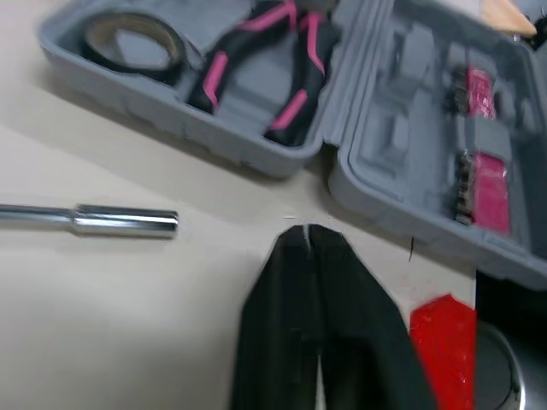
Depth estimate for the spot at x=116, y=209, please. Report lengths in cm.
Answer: around 11 centimetres
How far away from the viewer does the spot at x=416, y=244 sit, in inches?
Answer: around 6 inches
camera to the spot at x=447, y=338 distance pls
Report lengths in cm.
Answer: around 12 centimetres
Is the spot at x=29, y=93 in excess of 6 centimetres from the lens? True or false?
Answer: true
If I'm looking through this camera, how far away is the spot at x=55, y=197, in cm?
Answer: around 11 centimetres
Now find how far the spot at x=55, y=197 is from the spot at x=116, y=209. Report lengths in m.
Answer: around 0.02 metres
